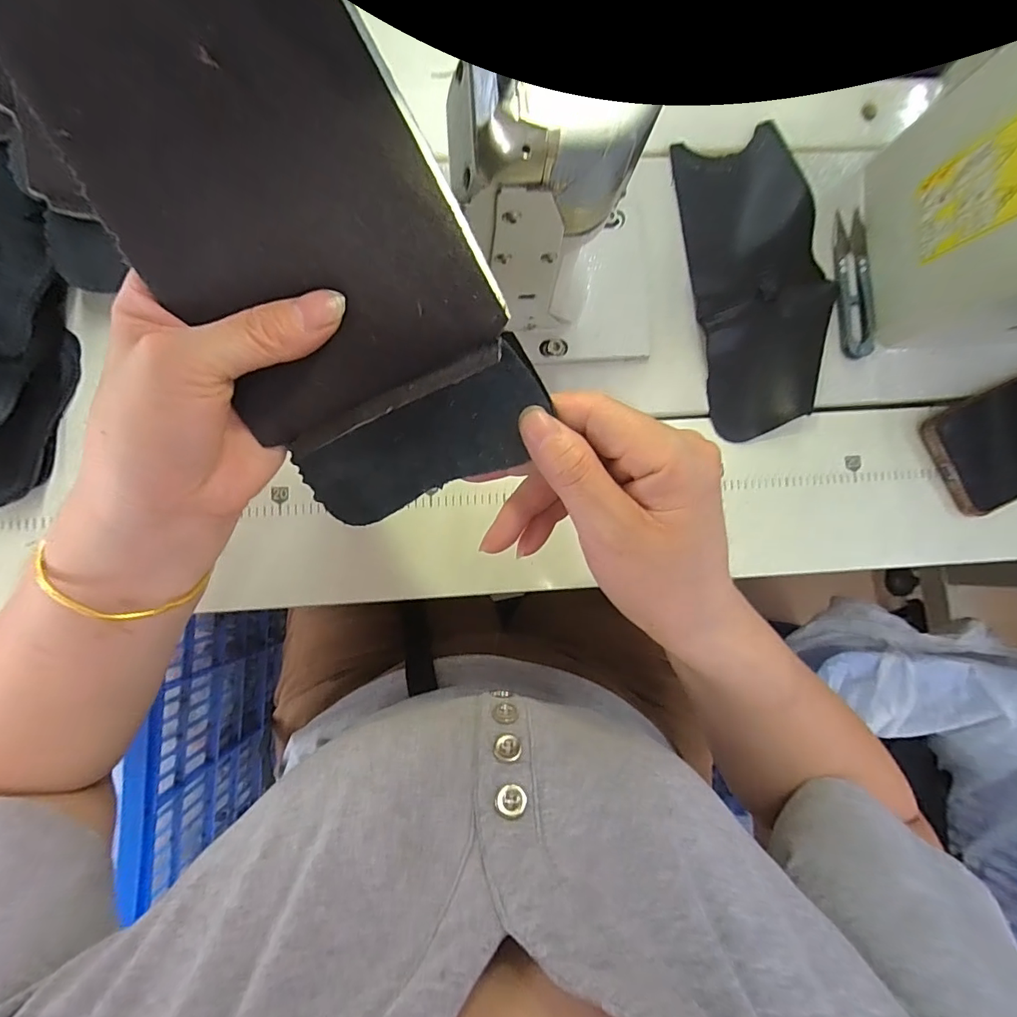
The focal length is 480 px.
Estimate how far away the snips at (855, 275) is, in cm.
33.5
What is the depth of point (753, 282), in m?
0.319
